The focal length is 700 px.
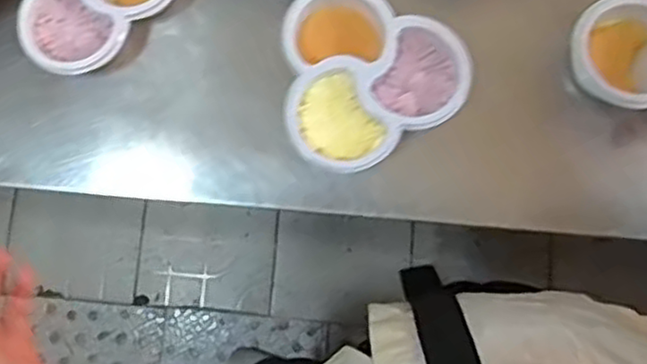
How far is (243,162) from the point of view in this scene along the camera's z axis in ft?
1.860

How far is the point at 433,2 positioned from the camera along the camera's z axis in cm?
62.3

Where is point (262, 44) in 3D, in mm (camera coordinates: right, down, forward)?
(-50, -110, 547)

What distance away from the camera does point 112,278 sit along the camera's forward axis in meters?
1.320

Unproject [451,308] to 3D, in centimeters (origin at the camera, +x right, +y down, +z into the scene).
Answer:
(8.2, 8.1, 48.4)

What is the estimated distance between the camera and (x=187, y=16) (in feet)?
1.861

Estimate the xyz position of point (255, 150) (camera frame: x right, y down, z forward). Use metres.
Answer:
(-0.057, -0.027, 0.565)

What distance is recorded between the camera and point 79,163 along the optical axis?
22.25 inches

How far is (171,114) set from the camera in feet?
1.868

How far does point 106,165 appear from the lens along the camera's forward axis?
0.565 meters

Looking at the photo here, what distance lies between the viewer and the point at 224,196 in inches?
22.46

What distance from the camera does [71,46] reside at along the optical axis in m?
0.538
